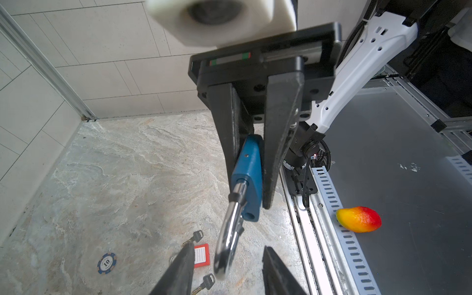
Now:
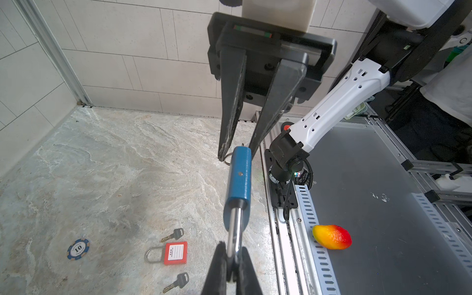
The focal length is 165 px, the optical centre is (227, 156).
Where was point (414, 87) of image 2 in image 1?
[440, 31]
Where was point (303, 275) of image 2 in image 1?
[332, 262]
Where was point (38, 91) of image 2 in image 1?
[43, 115]
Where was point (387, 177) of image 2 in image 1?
[415, 143]
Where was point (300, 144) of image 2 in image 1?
[314, 126]
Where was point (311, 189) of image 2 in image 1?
[330, 170]
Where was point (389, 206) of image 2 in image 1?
[420, 176]
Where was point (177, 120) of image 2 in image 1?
[180, 119]
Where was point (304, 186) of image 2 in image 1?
[322, 167]
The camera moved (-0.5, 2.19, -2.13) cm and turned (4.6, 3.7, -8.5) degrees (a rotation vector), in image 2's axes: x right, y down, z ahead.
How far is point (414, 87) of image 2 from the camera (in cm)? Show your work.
Same point in image 1: (440, 31)
Lens distortion: small, but non-square pixels can throw off triangulation
Estimated depth ≈ 99.9 cm
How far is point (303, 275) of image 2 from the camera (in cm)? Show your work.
Same point in image 1: (332, 262)
Lens distortion: small, but non-square pixels can throw off triangulation
Estimated depth ≈ 36.5 cm
